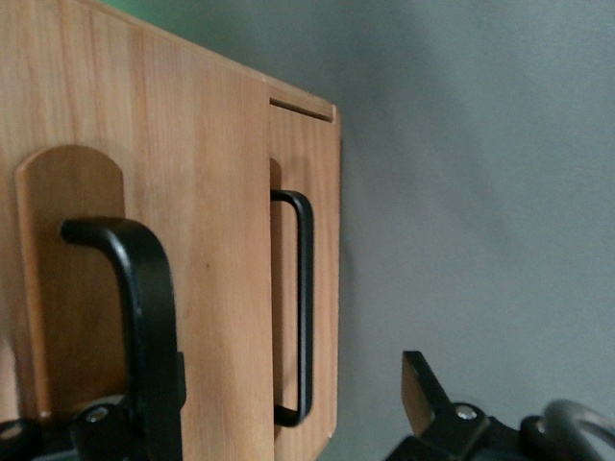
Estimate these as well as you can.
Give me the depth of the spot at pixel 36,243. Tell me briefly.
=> 114 millimeters or so.
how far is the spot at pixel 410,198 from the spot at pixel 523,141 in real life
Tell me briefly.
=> Roughly 98 millimeters.
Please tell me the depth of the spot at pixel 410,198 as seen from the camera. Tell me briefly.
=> Approximately 333 millimeters.
